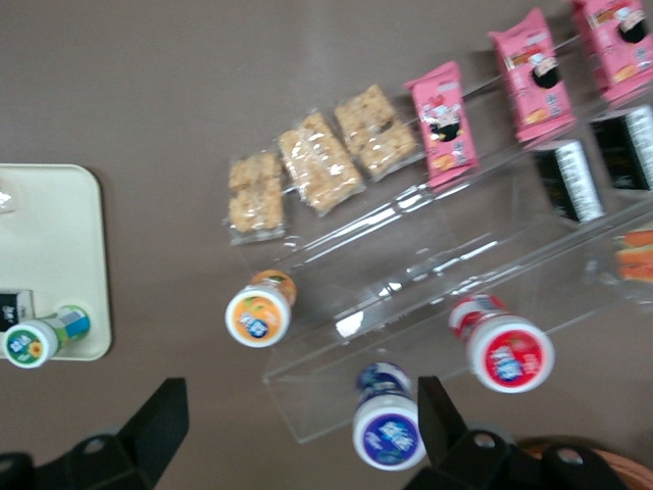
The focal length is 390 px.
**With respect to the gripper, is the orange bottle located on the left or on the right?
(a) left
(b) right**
(a)

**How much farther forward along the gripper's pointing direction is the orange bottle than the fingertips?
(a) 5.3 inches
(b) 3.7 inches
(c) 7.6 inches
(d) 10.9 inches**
(c)

